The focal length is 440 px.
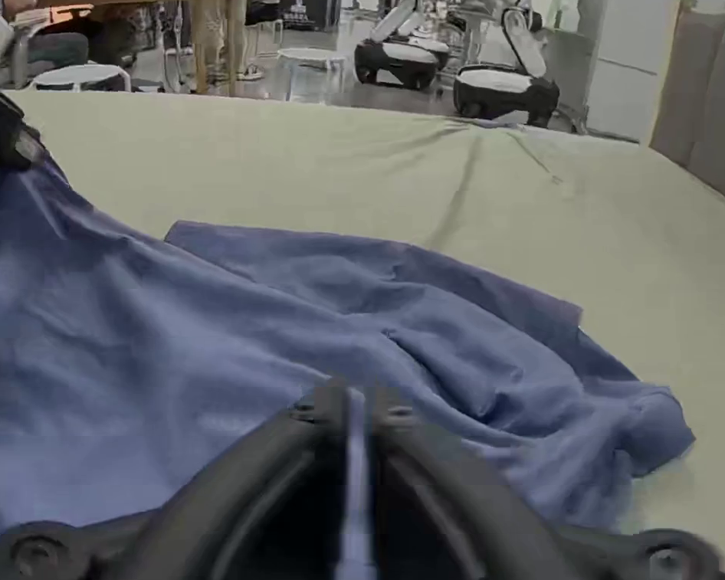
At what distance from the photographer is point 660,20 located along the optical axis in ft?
6.739

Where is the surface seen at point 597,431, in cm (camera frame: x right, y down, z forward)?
(11.6, 7.7, 19.7)

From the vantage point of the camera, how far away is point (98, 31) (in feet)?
5.650

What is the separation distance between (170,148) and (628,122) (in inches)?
120.44

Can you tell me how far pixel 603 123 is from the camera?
2574mm

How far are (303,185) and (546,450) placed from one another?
39.8 cm

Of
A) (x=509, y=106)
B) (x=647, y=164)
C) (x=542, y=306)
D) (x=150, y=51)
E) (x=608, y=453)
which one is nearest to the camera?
(x=608, y=453)

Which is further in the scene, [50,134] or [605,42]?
[605,42]

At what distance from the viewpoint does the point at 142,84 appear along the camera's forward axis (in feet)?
7.766

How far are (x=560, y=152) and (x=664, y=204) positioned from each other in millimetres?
228

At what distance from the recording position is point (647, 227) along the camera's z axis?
49.4 centimetres

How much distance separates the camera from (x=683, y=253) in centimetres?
44.5

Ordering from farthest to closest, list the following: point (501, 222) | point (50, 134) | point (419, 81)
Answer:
point (419, 81)
point (50, 134)
point (501, 222)

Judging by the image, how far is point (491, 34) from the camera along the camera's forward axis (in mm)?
2971

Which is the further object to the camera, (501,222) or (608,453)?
(501,222)

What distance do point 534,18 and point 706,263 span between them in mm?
2644

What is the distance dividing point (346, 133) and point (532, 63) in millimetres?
2428

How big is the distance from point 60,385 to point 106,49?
7.605 feet

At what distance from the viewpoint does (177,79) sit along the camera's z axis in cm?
248.8

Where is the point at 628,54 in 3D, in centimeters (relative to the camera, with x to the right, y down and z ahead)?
(180.3, -147.0, 225.3)

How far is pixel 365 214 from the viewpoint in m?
0.453

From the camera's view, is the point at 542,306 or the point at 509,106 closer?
the point at 542,306

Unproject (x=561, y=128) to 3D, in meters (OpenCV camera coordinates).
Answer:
(1.451, -1.110, 2.781)
